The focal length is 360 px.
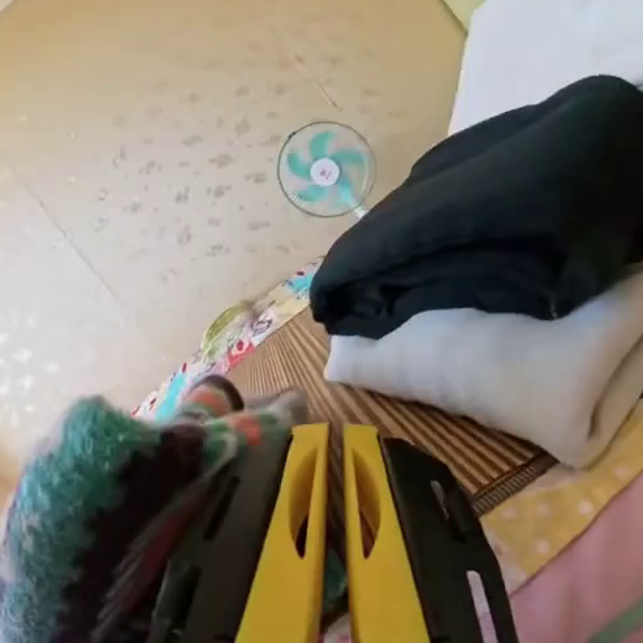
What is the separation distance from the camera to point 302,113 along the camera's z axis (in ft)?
5.30

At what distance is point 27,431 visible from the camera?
5.136 feet

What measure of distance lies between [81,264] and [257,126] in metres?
1.00

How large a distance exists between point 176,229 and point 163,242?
8.2 cm

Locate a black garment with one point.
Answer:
(497, 216)

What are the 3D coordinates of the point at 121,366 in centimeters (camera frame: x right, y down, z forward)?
(-96.9, 16.7, 163.3)

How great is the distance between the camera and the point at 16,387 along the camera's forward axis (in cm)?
153.6

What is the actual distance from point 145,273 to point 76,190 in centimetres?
54.5

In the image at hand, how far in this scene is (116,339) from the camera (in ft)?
5.30

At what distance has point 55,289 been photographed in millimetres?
1531

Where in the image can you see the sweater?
[94,542]

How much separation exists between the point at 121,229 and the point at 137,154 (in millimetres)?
353

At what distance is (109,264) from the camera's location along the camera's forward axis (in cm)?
157.1

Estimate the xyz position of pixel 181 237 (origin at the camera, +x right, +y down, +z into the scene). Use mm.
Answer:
(-619, -402, 1613)

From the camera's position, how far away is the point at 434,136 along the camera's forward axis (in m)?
1.70

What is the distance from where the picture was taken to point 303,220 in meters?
1.69
